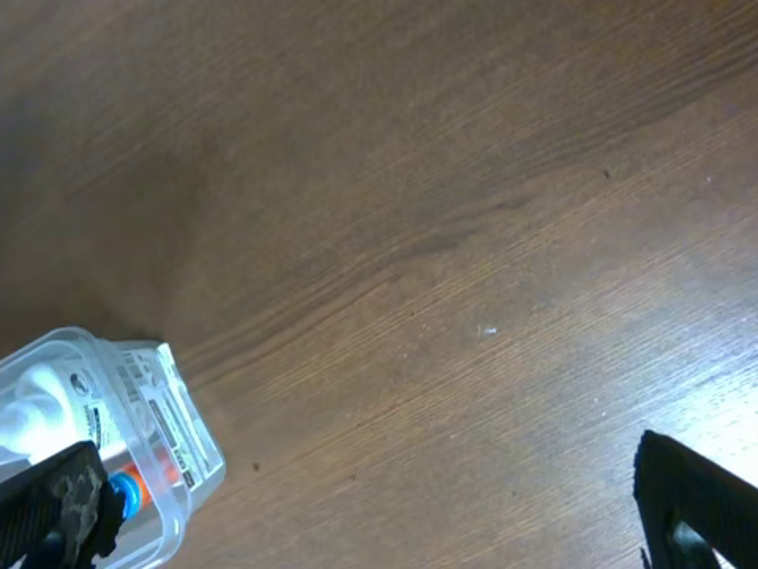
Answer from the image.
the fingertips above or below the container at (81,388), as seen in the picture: below
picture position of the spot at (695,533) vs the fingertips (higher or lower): lower
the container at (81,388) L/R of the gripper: left
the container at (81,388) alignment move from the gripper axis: 14.6 centimetres to the left, 9.5 centimetres down
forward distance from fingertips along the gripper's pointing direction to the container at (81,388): 15.4 centimetres
